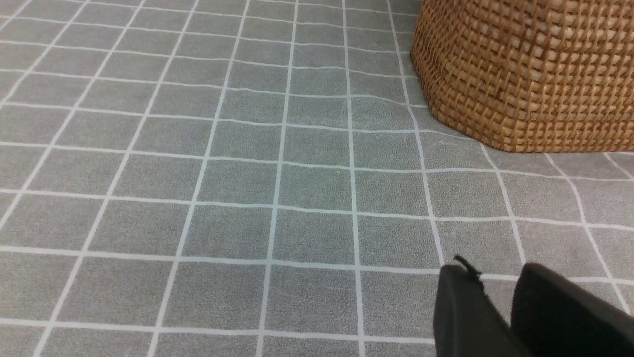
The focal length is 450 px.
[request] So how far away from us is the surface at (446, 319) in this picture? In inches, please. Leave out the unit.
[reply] 4.0
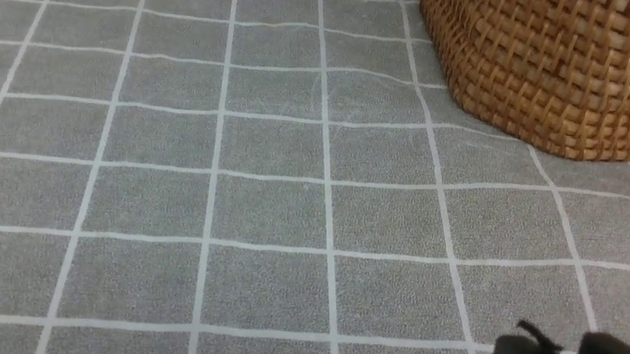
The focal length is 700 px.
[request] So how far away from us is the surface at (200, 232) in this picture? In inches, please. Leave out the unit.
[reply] 10.2
